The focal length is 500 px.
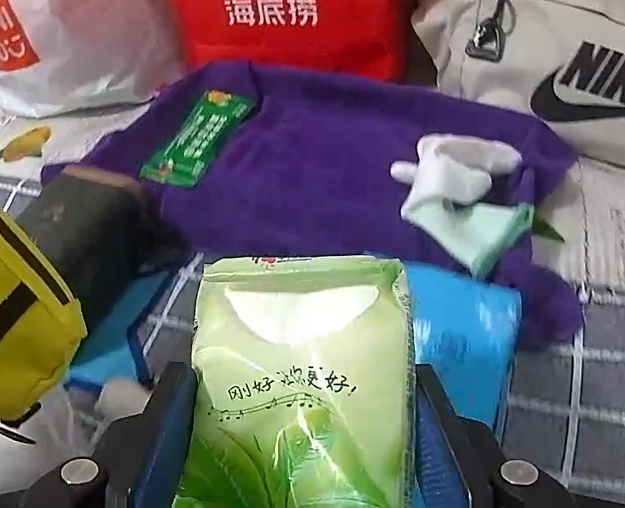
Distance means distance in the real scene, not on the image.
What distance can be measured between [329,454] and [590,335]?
0.782 feet

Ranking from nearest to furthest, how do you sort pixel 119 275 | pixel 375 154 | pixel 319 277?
pixel 319 277, pixel 119 275, pixel 375 154

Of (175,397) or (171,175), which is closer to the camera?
(175,397)

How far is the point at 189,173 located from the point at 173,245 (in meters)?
0.085

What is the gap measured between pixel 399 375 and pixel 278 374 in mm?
26

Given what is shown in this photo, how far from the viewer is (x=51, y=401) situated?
9.34 inches

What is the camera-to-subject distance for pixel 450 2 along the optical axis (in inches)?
15.70

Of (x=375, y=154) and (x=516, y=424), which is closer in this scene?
(x=516, y=424)

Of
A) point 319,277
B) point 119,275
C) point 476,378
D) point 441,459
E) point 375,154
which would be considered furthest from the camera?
point 375,154

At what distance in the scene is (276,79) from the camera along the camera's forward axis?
46.7 cm

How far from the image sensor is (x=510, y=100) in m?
0.388

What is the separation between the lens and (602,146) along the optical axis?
14.63 inches

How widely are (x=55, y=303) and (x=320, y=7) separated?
0.355m

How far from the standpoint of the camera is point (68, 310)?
0.622 ft

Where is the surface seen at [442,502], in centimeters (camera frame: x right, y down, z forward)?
(2.4, 4.5, 8.1)

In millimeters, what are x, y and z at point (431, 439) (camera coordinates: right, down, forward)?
(24, 37, 95)

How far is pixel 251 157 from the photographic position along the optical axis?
0.419 meters

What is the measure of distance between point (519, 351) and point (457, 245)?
73 mm

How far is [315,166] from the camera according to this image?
0.404 meters

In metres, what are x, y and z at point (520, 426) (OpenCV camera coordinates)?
(0.111, 0.092, 0.241)

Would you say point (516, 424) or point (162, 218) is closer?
point (516, 424)

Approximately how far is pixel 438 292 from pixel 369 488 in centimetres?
15.7

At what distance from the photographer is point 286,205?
37.1 centimetres
